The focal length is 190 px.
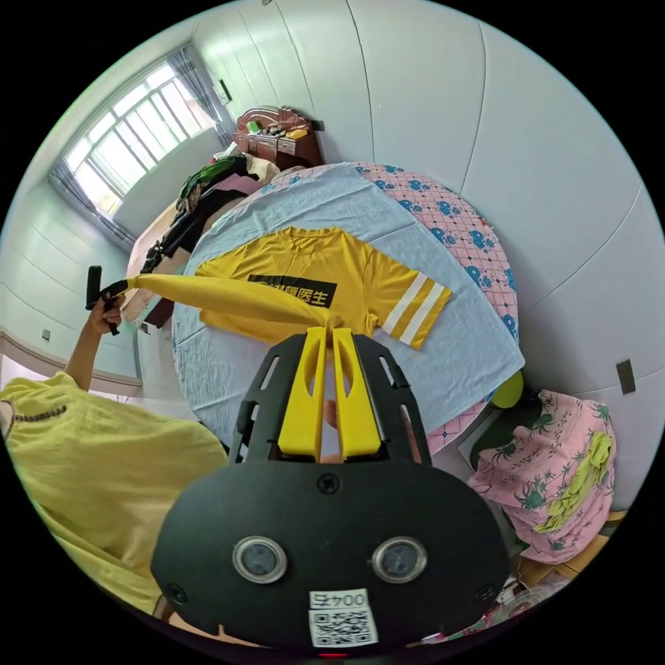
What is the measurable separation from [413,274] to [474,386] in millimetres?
371

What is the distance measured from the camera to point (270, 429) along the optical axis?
63mm

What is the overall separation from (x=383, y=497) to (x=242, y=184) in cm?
202.7

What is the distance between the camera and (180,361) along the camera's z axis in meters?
0.617

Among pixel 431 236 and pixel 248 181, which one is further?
pixel 248 181

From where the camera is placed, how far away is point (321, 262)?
2.030 feet

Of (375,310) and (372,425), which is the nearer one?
(372,425)

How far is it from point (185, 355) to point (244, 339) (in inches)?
11.63

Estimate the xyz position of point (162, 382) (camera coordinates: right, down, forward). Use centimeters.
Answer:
(-210.5, 55.8, 177.0)

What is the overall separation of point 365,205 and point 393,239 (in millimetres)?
222

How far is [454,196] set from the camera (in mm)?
636

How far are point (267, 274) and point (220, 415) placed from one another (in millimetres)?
503

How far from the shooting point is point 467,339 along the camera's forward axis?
470 millimetres

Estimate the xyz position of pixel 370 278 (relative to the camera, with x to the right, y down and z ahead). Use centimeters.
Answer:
(11.2, -17.8, 56.9)

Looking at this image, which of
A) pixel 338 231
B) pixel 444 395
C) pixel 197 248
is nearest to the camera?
pixel 444 395

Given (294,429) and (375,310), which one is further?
(375,310)

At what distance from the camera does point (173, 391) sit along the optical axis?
1.693 metres

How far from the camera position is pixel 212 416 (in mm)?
531

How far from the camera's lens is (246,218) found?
2.580 feet

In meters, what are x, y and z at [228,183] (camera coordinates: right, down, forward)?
(-0.934, -1.350, 1.247)

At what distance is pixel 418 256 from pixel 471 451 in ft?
4.600

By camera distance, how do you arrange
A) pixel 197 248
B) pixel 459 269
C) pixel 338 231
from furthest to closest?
1. pixel 197 248
2. pixel 338 231
3. pixel 459 269

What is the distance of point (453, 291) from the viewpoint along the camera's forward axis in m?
0.515
